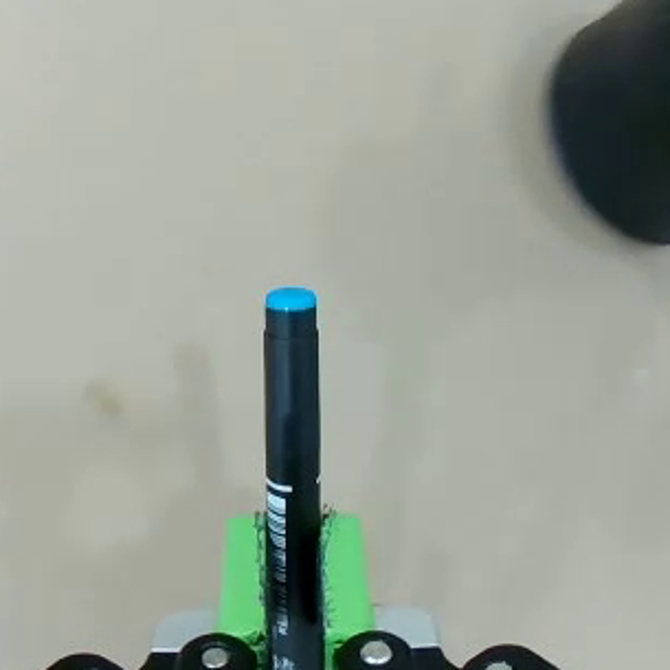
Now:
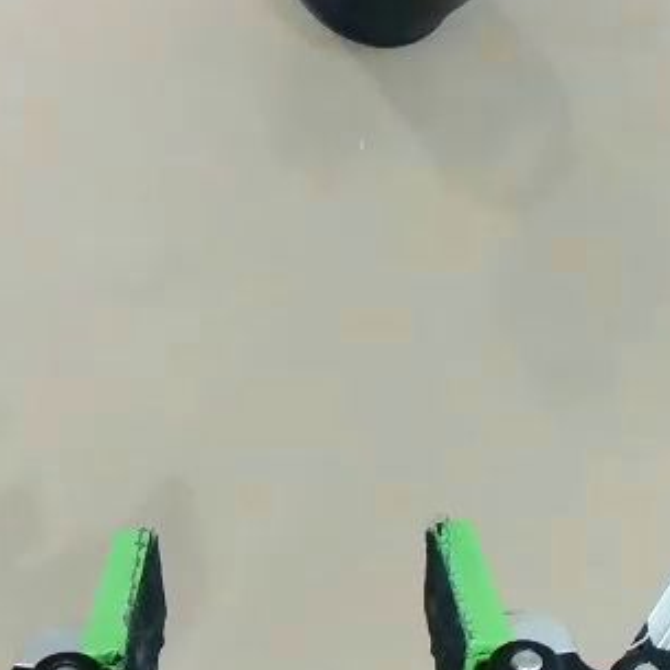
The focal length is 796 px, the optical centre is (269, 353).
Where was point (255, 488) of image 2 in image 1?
out of view
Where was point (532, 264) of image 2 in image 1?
out of view
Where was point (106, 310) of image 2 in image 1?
hidden
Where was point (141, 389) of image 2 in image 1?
out of view
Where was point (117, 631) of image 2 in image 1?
on the gripper
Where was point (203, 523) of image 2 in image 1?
out of view
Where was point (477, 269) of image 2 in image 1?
out of view
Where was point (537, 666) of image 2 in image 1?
on the gripper
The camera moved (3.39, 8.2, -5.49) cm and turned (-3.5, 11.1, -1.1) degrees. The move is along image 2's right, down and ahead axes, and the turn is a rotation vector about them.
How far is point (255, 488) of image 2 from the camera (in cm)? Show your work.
Match in image 1: out of view, so can't triangulate
Depth ≈ 31.0 cm
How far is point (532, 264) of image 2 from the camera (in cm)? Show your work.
Match in image 1: out of view, so can't triangulate
Depth ≈ 34.3 cm
